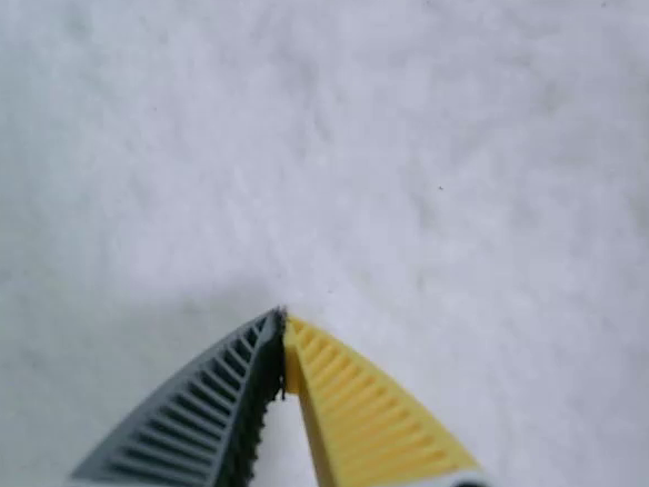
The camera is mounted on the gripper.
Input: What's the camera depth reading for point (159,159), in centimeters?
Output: 13.6 cm
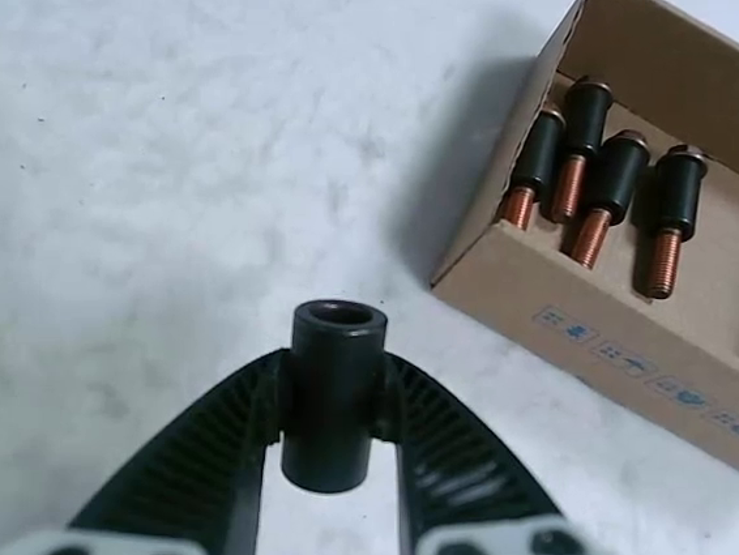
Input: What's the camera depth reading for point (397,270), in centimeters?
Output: 22.6 cm
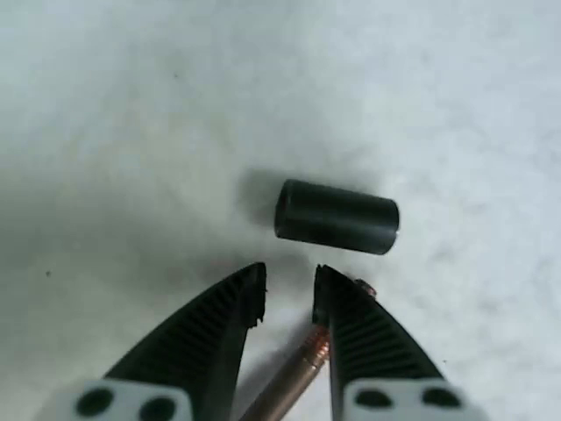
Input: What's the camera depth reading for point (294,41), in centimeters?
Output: 14.5 cm
